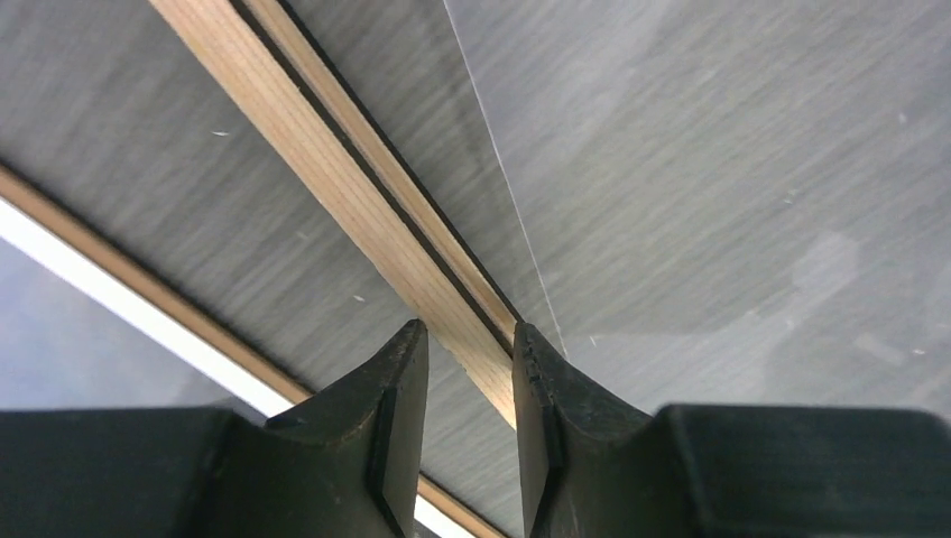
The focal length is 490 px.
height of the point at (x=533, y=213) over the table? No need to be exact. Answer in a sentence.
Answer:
Its height is 0 centimeters.
